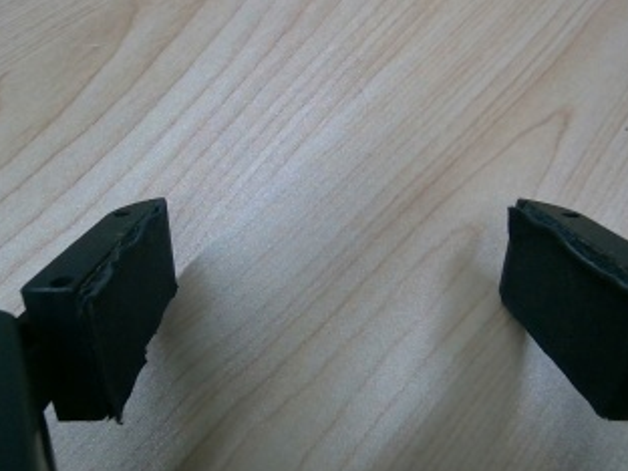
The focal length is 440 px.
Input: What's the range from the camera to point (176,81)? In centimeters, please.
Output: Close to 12.8 centimeters.
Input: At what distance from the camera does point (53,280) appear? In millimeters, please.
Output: Approximately 61 millimeters.
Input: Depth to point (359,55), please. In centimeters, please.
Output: About 13.3 centimeters from the camera.
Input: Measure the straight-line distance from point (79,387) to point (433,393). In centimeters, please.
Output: roughly 6.8 centimeters
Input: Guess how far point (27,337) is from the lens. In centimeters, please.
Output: 6.3 centimeters.
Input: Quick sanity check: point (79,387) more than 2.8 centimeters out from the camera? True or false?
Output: True.
